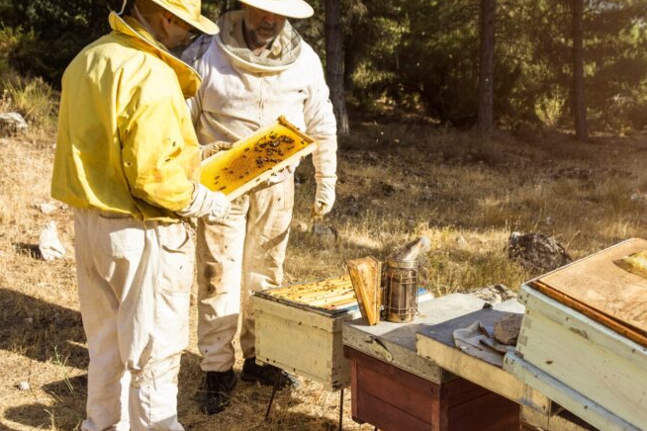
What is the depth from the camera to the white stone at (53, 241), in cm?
670.7
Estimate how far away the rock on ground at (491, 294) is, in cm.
380.9
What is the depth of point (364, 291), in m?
3.29
